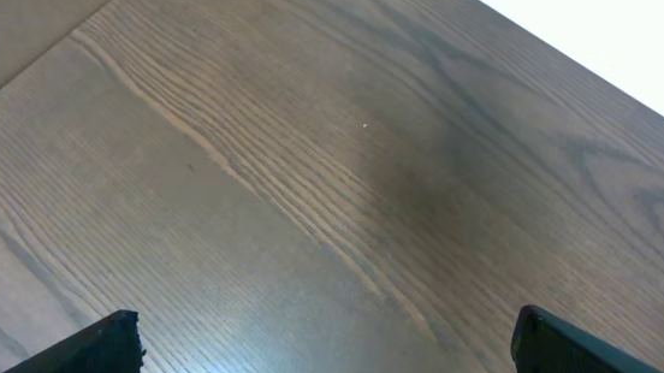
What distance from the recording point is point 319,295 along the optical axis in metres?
0.365

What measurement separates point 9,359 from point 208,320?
17.5 centimetres

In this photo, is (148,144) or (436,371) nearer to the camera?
(436,371)

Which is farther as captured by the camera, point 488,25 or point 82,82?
point 488,25

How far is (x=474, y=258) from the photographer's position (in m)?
0.386

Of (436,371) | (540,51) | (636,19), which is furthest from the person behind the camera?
(540,51)

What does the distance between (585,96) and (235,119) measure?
0.395 m

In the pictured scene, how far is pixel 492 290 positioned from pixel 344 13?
0.347m

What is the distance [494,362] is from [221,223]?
0.286 metres

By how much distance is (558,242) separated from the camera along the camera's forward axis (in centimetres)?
39.7

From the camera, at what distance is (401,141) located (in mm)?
420

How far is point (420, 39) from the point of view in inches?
18.20

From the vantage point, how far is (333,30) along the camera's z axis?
0.458m

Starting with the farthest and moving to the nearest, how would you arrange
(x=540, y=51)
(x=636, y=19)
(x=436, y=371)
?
(x=540, y=51), (x=636, y=19), (x=436, y=371)

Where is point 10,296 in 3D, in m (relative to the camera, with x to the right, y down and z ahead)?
(-0.296, 0.101, 0.344)

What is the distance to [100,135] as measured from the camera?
39.8cm

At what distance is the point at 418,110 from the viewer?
0.433m

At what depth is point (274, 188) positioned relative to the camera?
1.292ft

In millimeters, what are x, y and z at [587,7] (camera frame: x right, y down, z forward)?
(264, -185, 411)

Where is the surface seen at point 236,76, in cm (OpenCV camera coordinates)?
(-10.6, -12.2, 43.0)

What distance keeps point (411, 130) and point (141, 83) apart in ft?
0.981

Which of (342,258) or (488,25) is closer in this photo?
(342,258)

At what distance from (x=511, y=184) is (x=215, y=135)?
0.314 meters
